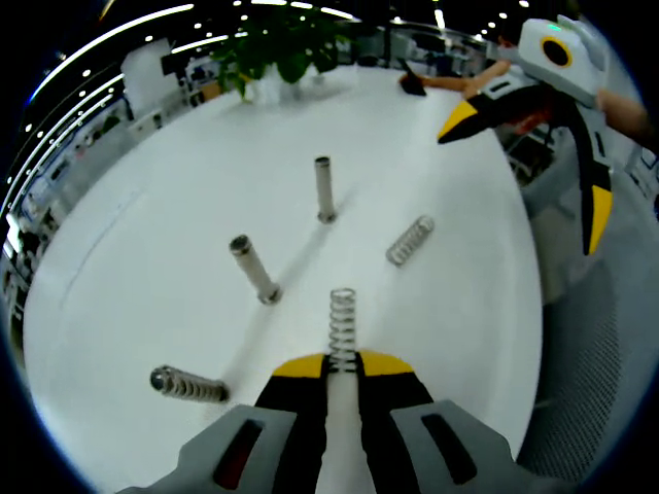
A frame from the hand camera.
### Of the two, the spot at (277, 240) and the spot at (450, 373), which is closest to the camera?
The spot at (450, 373), by the look of it.

### Find the depth of the small coil spring located at (343, 318).
Its depth is about 13.6 cm.

### Depth ordering question: the spot at (381, 262) in front of the spot at (486, 157) relative to the camera?
Yep

### Based on this photo, what's the distance between the spot at (333, 291) and the small coil spring located at (343, 318)?
Around 2.1 cm, point to point.

### Find out if the spot at (309, 320) is farther than 6 cm from the camera
Yep

### need distance the spot at (309, 320) to the spot at (478, 276)
About 13.5 cm, straight-line.

### How far off is the spot at (333, 291) from whoever took this picture?
The camera is 14.9 cm from the spot at (333, 291).

